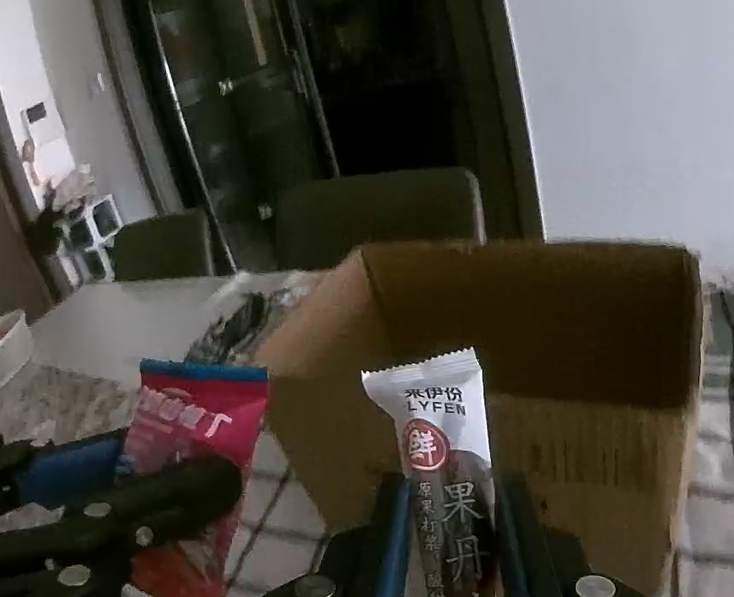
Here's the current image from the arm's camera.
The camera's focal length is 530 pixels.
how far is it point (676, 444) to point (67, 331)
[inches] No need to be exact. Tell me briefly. Best guess: 43 in.
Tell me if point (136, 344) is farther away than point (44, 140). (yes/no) No.
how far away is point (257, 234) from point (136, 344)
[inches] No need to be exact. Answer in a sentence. It's about 54 in.
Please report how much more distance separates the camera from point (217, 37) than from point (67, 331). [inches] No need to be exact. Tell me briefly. Roughly 29 in farther from the camera.
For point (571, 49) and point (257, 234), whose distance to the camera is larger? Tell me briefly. Point (257, 234), by depth.
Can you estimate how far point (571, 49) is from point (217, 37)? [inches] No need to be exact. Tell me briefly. Estimated: 49 in.
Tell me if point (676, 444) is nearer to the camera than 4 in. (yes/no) No.
